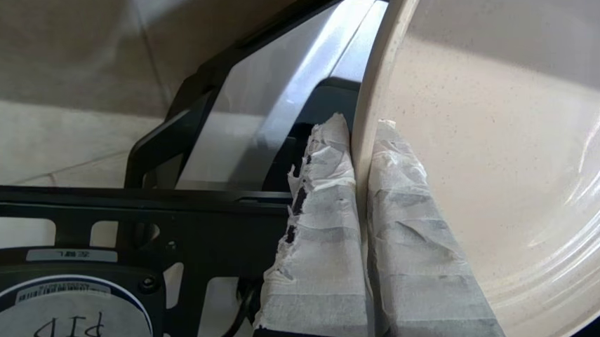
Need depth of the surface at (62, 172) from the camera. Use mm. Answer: Roughly 671 millimeters.
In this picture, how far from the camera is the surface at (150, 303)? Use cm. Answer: Roughly 24.4 centimeters.
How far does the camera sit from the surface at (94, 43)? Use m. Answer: Roughly 0.619 meters.
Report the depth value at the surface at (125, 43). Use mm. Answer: Roughly 632 millimeters.
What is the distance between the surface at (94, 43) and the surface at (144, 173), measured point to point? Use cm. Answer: Roughly 24.7 centimeters.
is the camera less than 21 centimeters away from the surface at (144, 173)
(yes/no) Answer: No.
